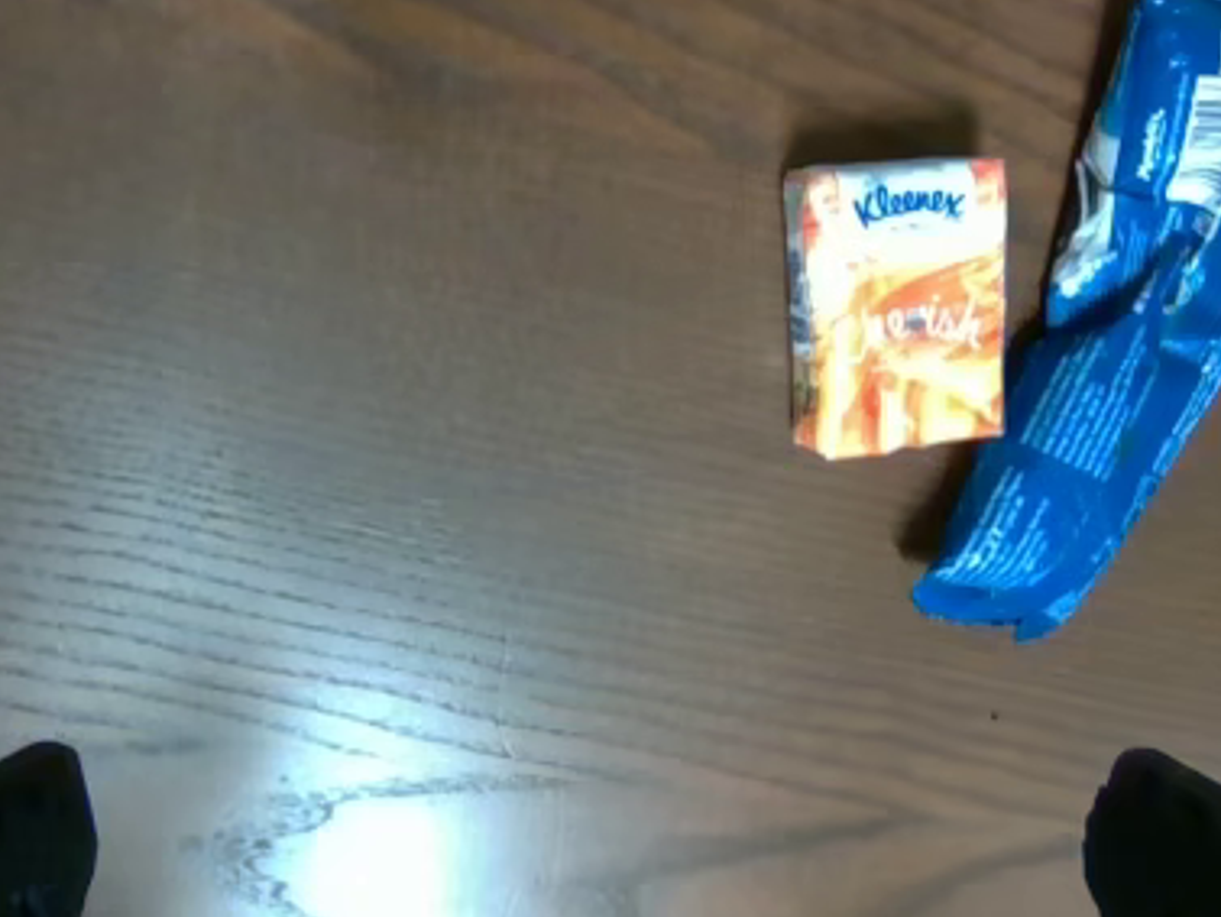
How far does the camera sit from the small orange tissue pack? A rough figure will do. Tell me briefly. Somewhere near 26 cm.
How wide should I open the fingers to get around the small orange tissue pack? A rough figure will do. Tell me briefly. About 6 cm across.
